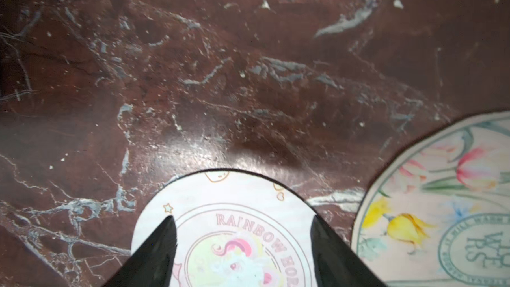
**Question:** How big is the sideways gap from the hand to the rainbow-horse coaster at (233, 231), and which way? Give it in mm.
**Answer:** left: 7 millimeters

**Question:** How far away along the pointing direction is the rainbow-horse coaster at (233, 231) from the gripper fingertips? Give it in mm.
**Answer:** 35 millimeters

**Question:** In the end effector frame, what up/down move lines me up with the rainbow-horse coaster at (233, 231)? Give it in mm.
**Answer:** down: 56 millimeters

